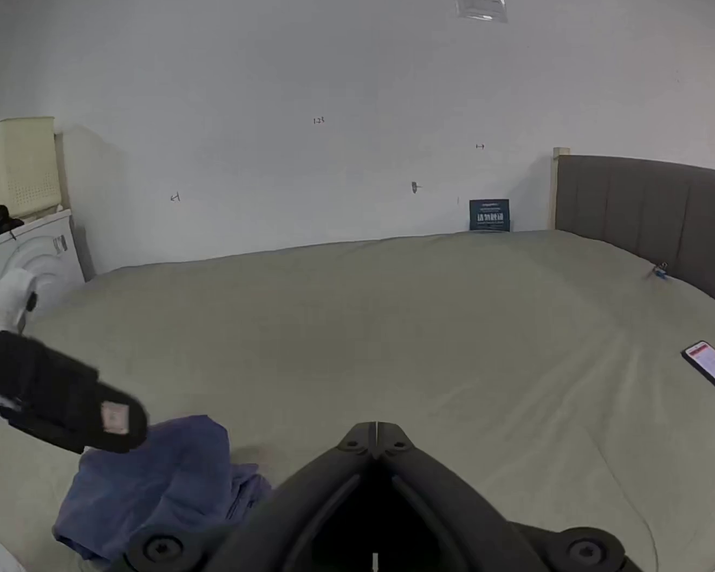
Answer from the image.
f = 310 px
**Question:** Which of point 543,121 or point 409,336 is the shorter distance from the camera?
**Answer:** Point 409,336.

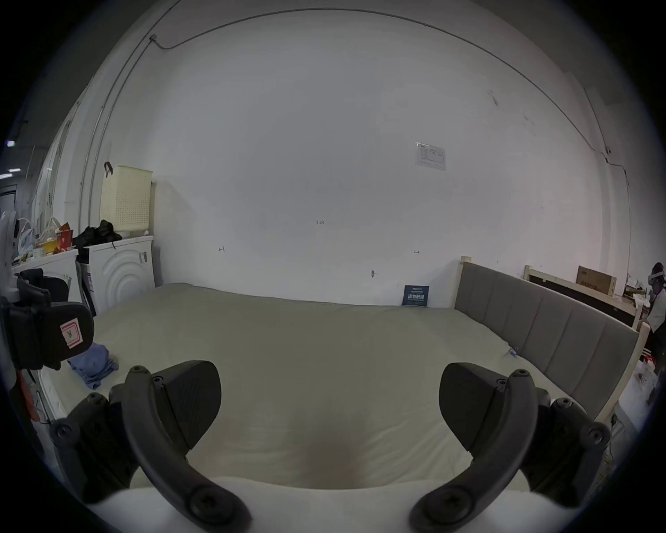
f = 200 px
**Question:** Which of point 174,259 or point 467,295 is the shorter distance from the camera?
**Answer:** Point 467,295.

